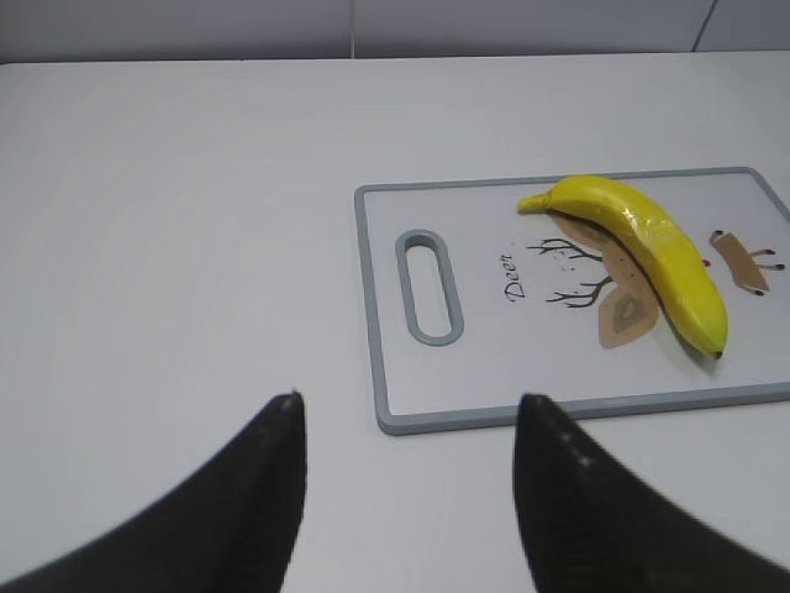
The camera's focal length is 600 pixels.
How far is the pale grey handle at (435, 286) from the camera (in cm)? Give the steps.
Actual size ≈ 4.2 cm
Opposite edges: (402, 293), (455, 282)
Apparent size = √((455 − 402)² + (293 − 282)²) = 54 px
Depth = focal length × actual size / apparent size = 600 × 4.2 / 54 = 46.7 cm
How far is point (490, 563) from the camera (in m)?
0.331
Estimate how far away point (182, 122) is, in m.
0.590
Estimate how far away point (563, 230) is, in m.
0.495
